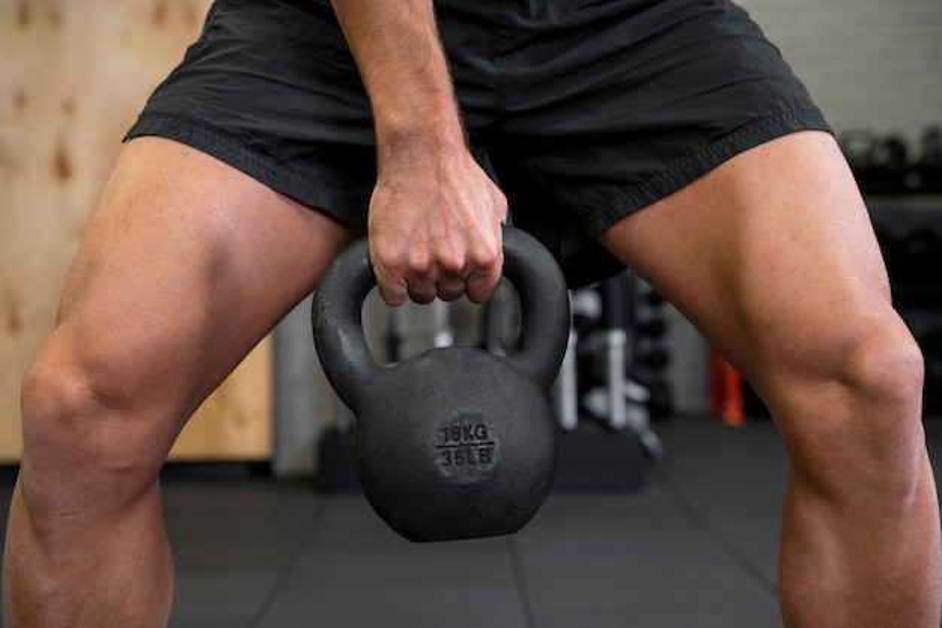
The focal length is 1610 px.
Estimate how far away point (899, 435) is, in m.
1.224
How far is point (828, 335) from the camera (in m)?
1.230
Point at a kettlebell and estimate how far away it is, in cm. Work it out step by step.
Location: (450, 405)
Edge pixels: (363, 240), (477, 535)
Span in pixels = √((477 − 363)² + (535 − 240)²) = 316 px
Real span ≈ 23.3 cm
Depth = focal length × real span / span in pixels = 1610 × 23.3 / 316 = 118.7 cm
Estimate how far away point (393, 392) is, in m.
1.191
